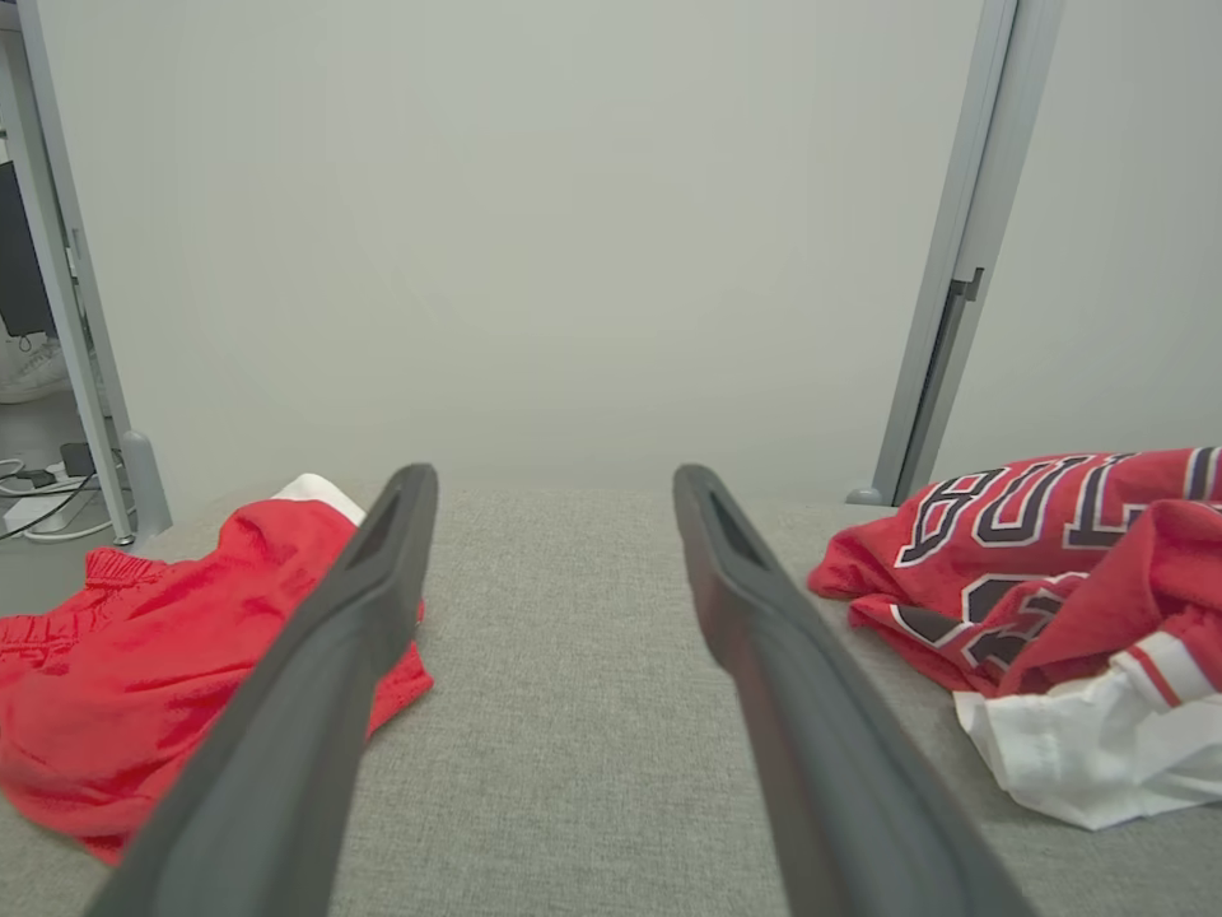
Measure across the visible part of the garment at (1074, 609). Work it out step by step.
Physical span ≈ 14.1 cm
Edge pixels: (1048, 457), (1111, 824)
Span in the image = √((1111 − 1048)² + (824 − 457)²) = 372 px
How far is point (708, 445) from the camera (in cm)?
74.8
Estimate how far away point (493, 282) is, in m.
0.702
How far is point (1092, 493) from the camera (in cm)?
24.2
